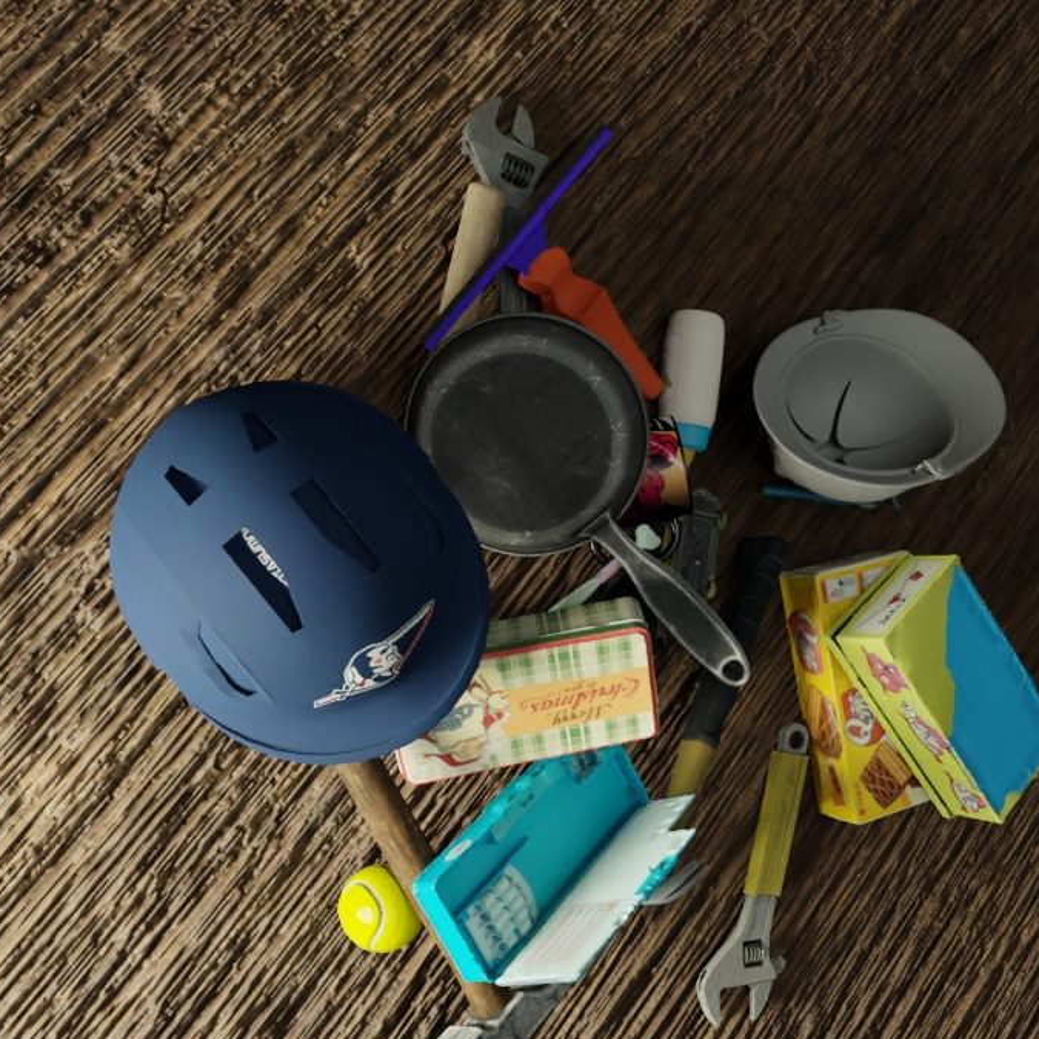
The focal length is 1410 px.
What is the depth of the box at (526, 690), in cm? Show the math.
Opposite edges: (395, 755), (656, 701)
Physical size parallel to the image plane: about 20.3 cm
Size in the image = sqrt((656 - 395)^2 + (755 - 701)^2) = 267 px
Distance from the camera = focal length * physical size / size in the image = 1410 * 20.3 / 267 = 107.2 cm
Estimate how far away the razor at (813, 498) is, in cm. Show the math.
Opposite edges: (760, 489), (901, 506)
Physical size parallel to the image plane: about 13.0 cm
Size in the image = sqrt((901 - 760)^2 + (506 - 489)^2) = 142 px
Distance from the camera = focal length * physical size / size in the image = 1410 * 13.0 / 142 = 129.1 cm
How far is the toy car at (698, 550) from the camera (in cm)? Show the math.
Opposite edges: (705, 489), (690, 587)
Physical size parallel to the image plane: about 8.5 cm
Size in the image = sqrt((705 - 690)^2 + (587 - 489)^2) = 99 px
Distance from the camera = focal length * physical size / size in the image = 1410 * 8.5 / 99 = 121.1 cm
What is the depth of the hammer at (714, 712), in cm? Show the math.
Opposite edges: (763, 538), (666, 903)
Physical size parallel to the image plane: about 31.9 cm
Size in the image = sqrt((763 - 666)^2 + (903 - 538)^2) = 378 px
Distance from the camera = focal length * physical size / size in the image = 1410 * 31.9 / 378 = 119.0 cm
